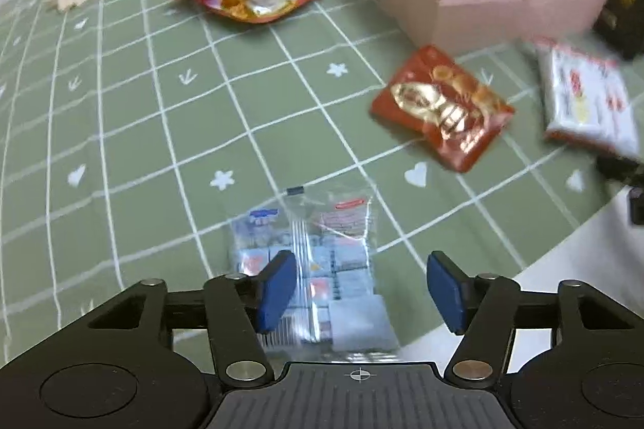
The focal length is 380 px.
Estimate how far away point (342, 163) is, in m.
0.216
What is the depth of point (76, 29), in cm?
28.8
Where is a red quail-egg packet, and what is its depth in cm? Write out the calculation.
Pixel: (442, 107)
Opposite edges: (395, 74), (489, 144)
Size in the image = √((489 − 395)² + (144 − 74)²) = 117 px
Real size ≈ 7.4 cm
Distance = focal length × real size / size in the image = 380 × 7.4 / 117 = 24.0 cm
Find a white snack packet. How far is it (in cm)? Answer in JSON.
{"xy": [589, 99], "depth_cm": 23.8}
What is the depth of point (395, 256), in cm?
18.7
